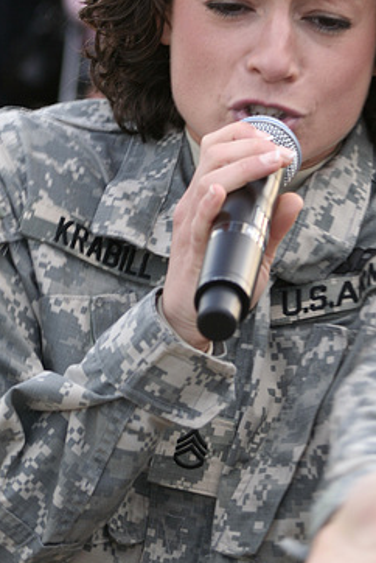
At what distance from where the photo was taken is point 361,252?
3520 millimetres

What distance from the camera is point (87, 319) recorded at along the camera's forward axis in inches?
137

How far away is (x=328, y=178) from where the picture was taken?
3.57 m

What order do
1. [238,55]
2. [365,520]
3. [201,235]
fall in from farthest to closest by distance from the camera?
[238,55], [201,235], [365,520]

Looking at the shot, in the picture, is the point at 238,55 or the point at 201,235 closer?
the point at 201,235

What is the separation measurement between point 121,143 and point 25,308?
0.40m

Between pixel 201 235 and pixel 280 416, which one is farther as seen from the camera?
pixel 280 416

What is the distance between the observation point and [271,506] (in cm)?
338

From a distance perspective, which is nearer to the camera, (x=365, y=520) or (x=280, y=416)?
(x=365, y=520)

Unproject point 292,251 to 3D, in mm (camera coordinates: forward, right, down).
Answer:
(3452, 133, -38)

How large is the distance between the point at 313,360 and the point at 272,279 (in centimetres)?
13

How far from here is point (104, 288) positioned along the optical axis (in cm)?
353

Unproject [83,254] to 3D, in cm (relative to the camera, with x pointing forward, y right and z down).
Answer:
(353, -14, -4)

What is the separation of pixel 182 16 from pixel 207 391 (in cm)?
71

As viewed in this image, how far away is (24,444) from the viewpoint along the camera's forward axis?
320 cm

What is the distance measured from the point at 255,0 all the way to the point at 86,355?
1.67 ft

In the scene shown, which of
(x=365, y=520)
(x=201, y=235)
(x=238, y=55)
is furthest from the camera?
(x=238, y=55)

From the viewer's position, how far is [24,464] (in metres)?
3.19

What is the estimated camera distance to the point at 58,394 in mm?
3120

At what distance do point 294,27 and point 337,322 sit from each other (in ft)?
1.25

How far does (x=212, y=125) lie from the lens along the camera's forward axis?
3456mm

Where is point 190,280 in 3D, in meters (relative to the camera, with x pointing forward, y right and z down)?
(2.90, 0.00, 0.00)

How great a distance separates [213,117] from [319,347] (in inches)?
12.6
